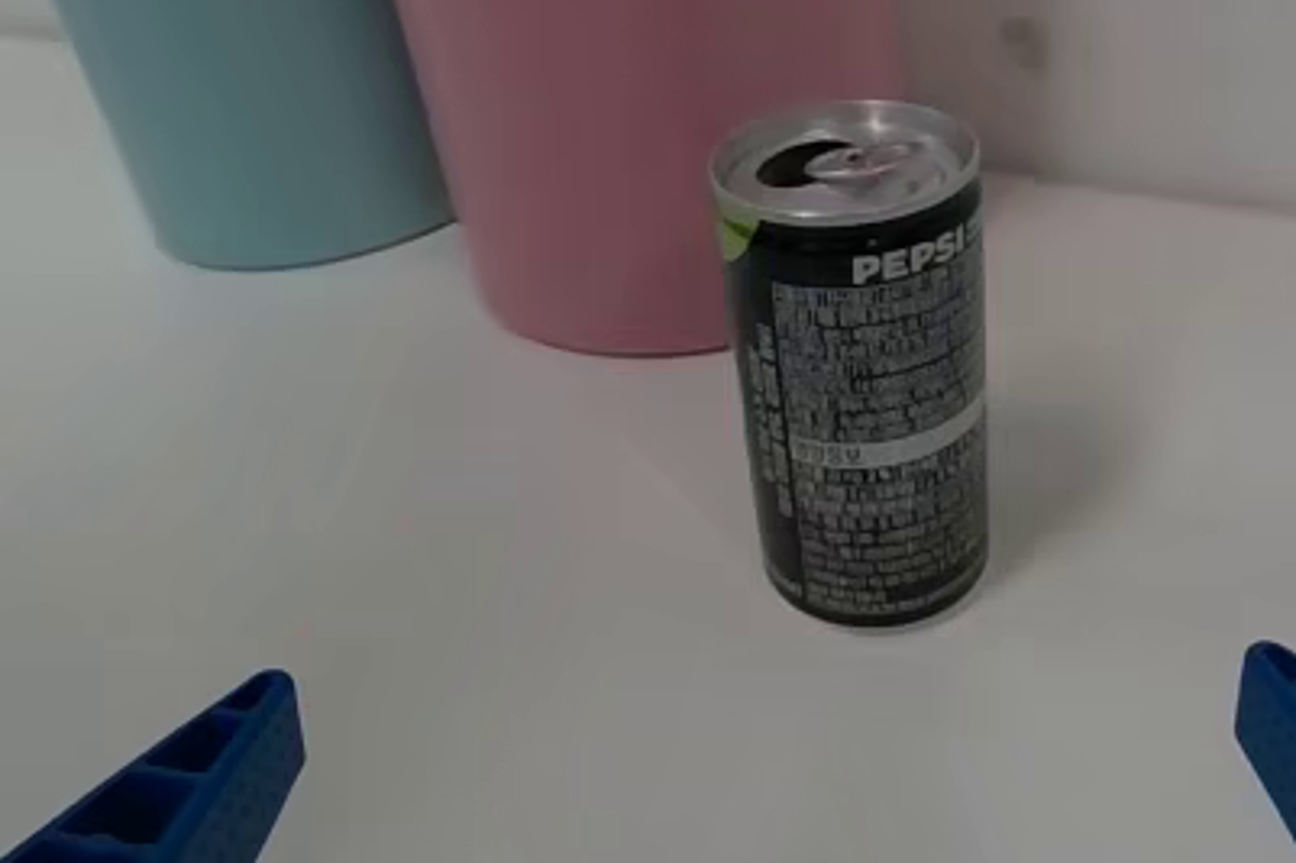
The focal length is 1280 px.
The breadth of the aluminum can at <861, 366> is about 5.0 cm.
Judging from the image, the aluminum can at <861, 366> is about 11.3 cm long.
